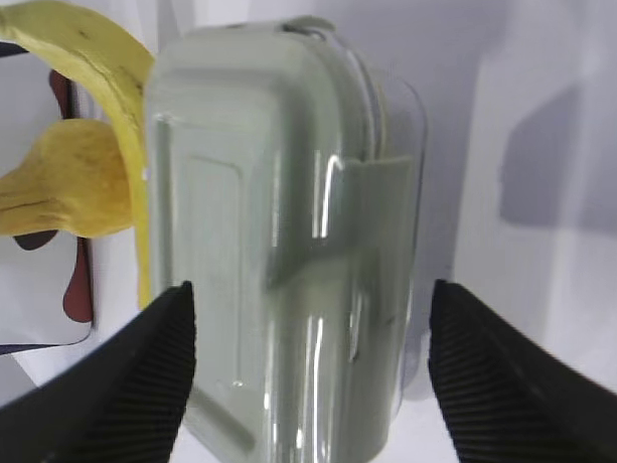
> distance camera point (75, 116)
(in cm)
38.1 cm
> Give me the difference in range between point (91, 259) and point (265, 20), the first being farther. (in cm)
19.5 cm
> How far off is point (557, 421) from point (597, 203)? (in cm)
8.3 cm
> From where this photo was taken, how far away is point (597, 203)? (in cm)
13.0 cm
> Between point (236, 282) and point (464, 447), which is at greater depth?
point (236, 282)
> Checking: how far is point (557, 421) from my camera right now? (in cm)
6.7 cm
